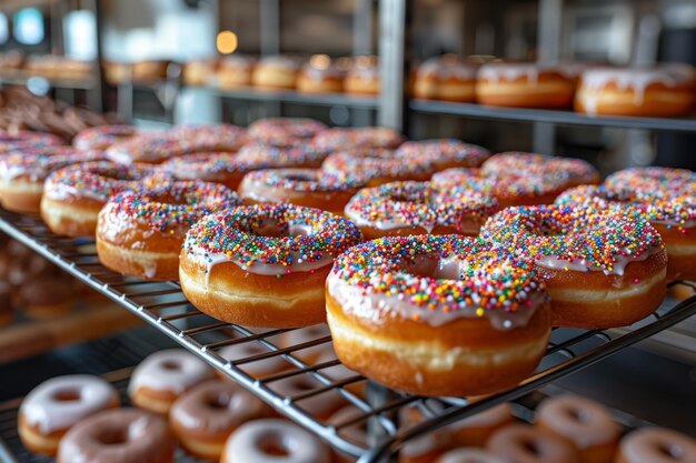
Operator: The donut at (x=437, y=315) — how wide is it in reality in centimeters? Leave out the unit.
Robot: 7.8
Operator: How long is the donut at (x=437, y=315) in actual size in centimeters? Leave out the unit.
Robot: 11.0
Operator: Of the donut at (x=437, y=315) and the white glazed donut at (x=166, y=379), which sits deeper in the scene?
Robot: white glazed donut
